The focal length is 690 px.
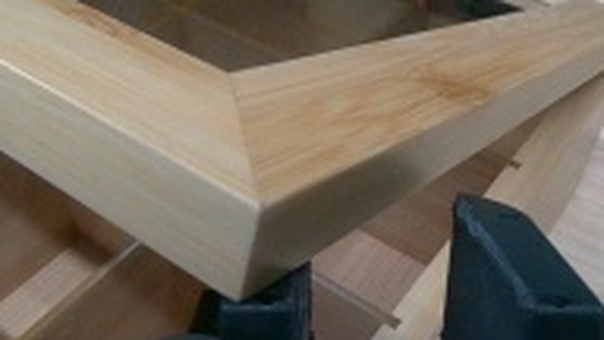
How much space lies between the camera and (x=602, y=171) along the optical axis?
1.011 ft

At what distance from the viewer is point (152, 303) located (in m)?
0.20

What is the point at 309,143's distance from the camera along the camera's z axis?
0.285 feet

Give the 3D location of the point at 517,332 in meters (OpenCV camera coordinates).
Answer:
(0.023, 0.017, 0.072)

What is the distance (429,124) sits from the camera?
0.10 meters

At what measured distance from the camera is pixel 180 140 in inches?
3.22

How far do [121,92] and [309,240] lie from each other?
3.1 centimetres

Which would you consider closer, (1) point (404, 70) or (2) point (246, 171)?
(2) point (246, 171)

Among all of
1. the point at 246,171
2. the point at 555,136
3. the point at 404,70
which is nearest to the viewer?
the point at 246,171

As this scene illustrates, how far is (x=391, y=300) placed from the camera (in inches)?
9.88

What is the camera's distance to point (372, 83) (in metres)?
0.11

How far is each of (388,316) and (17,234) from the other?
0.483 ft

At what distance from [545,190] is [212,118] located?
159 mm

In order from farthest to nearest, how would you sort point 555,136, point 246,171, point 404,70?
1. point 555,136
2. point 404,70
3. point 246,171

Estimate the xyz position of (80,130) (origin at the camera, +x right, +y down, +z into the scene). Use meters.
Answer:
(-0.028, -0.005, 0.087)

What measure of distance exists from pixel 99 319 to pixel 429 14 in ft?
0.58

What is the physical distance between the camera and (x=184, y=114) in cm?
8.6

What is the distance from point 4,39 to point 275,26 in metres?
0.23

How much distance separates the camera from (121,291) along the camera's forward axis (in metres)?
0.19

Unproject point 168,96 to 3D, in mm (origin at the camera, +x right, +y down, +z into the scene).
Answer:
(-17, -9, 89)
